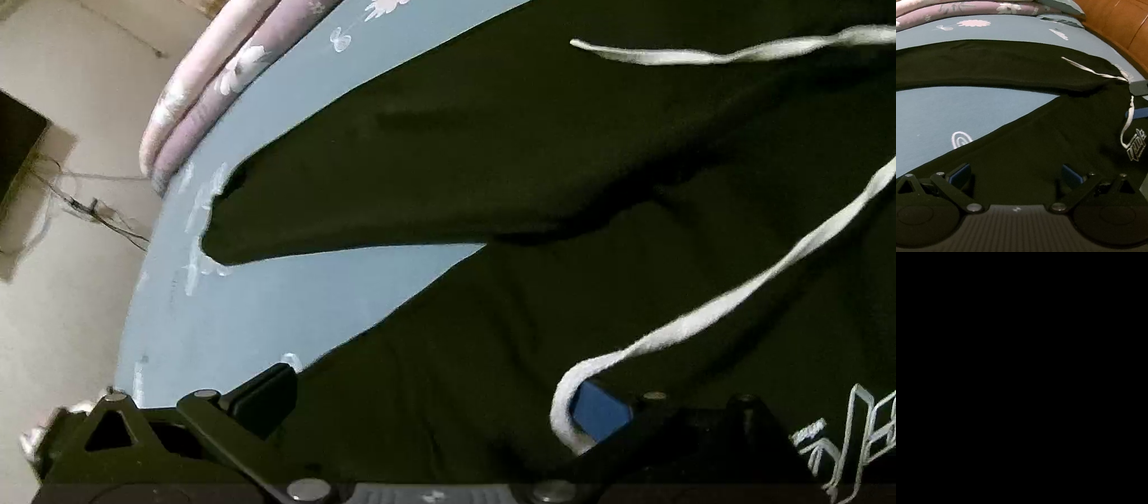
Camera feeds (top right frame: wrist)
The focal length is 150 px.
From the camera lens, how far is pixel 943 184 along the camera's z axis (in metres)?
0.08

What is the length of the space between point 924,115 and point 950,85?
82 mm

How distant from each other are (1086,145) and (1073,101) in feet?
0.34

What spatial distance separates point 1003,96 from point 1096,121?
190 millimetres

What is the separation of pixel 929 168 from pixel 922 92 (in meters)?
0.16

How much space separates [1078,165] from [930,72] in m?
0.34

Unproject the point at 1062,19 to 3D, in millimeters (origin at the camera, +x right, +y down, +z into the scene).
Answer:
(303, -783, 823)

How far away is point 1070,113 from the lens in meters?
0.26

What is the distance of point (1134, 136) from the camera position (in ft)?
0.89

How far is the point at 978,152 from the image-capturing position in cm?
17.9

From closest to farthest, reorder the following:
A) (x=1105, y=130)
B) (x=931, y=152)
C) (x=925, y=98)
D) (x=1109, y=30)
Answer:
(x=931, y=152) → (x=925, y=98) → (x=1105, y=130) → (x=1109, y=30)

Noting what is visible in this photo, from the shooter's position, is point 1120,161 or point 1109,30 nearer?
point 1120,161

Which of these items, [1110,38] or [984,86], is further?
[1110,38]

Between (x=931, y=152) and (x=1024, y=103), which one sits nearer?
(x=931, y=152)

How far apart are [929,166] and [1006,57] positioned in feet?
0.96

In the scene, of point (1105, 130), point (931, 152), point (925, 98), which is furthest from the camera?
point (1105, 130)

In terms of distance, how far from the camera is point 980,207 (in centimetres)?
5.8

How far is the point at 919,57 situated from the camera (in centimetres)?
27.6

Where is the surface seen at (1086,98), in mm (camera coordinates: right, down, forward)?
(147, -64, 304)

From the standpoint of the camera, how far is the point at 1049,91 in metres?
0.29

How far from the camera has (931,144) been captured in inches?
6.81

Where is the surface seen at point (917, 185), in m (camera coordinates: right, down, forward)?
(-0.066, 0.037, 0.068)

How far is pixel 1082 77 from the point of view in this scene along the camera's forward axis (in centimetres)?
35.1
